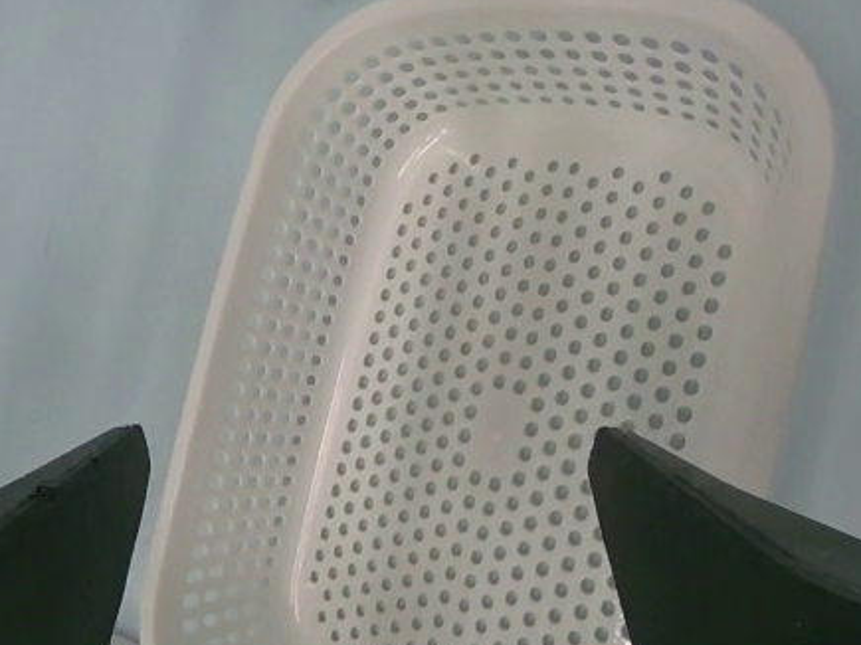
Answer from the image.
Which way to the basket at <533, 208> from the tool tip, left or right?
Answer: Right.
camera to the basket at <533, 208> distance pls
Answer: Around 37.6 centimeters.
